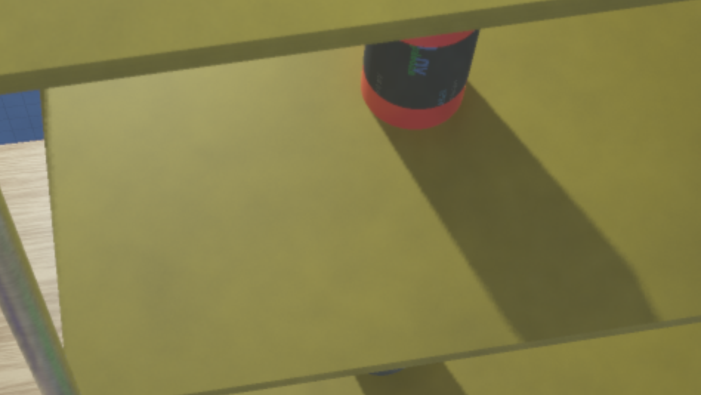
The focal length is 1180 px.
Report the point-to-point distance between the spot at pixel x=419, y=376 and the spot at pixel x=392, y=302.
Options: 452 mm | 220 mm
220 mm
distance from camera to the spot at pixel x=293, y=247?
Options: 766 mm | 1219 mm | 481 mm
481 mm
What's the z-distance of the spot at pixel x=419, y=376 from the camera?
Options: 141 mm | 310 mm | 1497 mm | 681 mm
681 mm
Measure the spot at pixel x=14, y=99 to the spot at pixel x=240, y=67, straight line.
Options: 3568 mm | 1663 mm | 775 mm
775 mm
